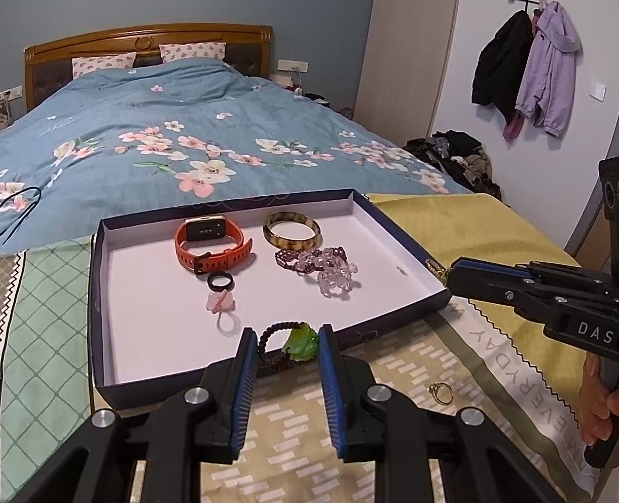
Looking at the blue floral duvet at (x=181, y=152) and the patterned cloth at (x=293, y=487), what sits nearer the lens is the patterned cloth.
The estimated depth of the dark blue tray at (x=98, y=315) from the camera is 18.0cm.
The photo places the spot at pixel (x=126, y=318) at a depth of 21.0cm.
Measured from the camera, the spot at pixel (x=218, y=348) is 20.9cm away.
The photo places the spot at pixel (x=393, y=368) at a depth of 22.1cm.
